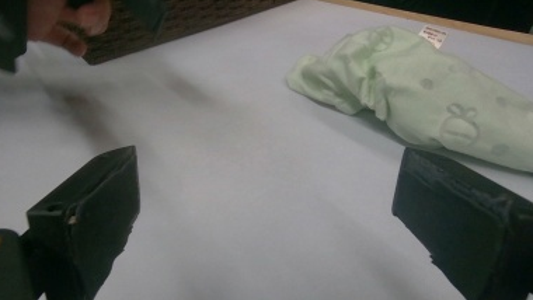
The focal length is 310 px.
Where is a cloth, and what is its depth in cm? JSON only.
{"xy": [383, 72], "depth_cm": 20.8}
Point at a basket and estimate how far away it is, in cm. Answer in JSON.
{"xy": [208, 2], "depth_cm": 39.6}
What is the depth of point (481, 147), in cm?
18.8
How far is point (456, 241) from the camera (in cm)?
7.1
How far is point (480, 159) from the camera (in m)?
0.196
